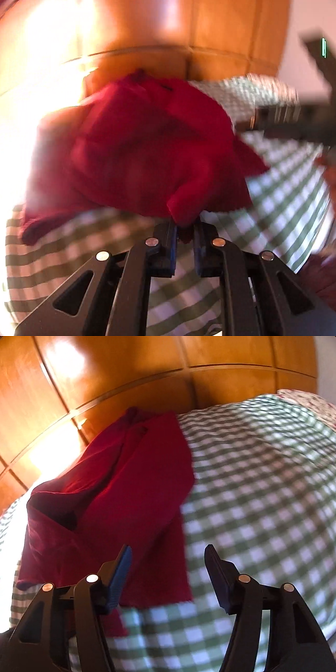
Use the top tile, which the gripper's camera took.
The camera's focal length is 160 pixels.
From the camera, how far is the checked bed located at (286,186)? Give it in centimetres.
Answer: 22.8
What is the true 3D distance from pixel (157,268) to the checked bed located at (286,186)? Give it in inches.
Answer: 10.8
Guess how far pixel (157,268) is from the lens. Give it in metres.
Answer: 0.064
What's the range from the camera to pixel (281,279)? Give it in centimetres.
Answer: 4.4
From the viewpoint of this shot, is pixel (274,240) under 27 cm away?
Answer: yes
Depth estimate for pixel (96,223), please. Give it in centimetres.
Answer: 17.0
